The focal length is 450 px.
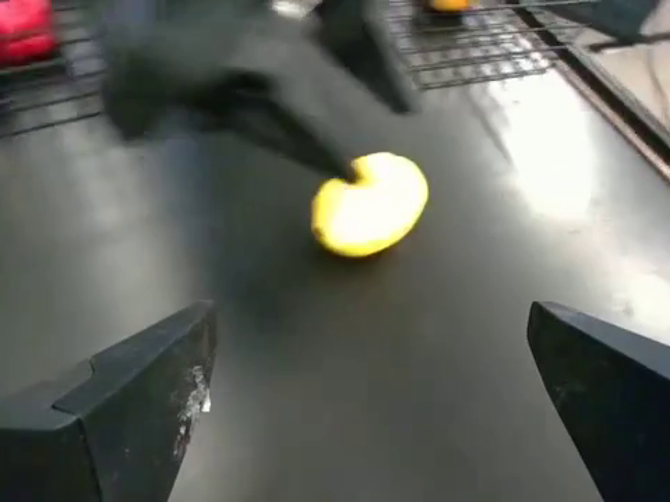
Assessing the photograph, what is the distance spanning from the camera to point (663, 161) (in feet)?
1.466

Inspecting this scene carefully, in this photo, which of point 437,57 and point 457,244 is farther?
point 437,57

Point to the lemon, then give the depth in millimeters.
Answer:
(370, 205), 306 millimeters

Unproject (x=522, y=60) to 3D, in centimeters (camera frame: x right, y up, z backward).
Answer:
(21.6, 21.9, -51.2)

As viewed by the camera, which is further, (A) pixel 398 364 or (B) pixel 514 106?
(B) pixel 514 106

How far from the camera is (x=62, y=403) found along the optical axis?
6.1cm

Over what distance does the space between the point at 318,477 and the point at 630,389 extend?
226mm

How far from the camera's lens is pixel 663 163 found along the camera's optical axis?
0.447 m

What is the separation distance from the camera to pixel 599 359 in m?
0.081

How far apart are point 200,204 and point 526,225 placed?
0.271 meters

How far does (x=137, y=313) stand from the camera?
11.73 inches

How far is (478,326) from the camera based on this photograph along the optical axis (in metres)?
0.328

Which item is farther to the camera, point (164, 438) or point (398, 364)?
point (398, 364)

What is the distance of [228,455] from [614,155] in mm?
449

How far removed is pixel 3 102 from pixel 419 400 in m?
0.404

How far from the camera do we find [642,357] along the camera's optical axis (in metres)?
0.074

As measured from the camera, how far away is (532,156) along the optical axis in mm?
431

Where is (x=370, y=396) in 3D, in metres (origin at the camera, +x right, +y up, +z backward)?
(0.023, -0.094, -0.292)
